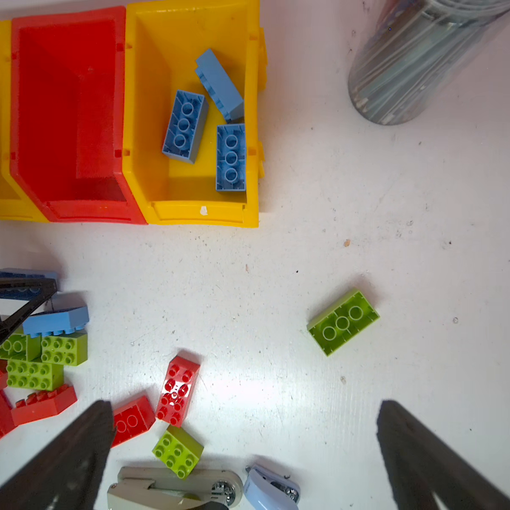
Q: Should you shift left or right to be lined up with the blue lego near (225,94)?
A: Confirmed: left.
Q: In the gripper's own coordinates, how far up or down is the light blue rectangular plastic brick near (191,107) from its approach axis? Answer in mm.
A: The gripper should go 80 millimeters up.
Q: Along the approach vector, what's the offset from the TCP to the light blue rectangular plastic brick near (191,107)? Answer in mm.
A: Close to 275 millimeters.
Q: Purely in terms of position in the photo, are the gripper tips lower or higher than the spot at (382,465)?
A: In the photo, the gripper tips appear higher than the spot at (382,465).
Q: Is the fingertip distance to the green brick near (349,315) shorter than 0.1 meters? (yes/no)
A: no
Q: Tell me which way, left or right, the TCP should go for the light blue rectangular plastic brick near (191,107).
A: Should be left.
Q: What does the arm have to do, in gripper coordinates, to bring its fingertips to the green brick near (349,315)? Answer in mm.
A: Move the gripper 108 millimeters right, 92 millimeters down and 164 millimeters forward.
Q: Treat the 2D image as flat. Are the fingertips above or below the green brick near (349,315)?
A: In the 2D image, the fingertips are below the green brick near (349,315).
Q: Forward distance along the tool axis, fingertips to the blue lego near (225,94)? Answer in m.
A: Looks like 0.259 meters.
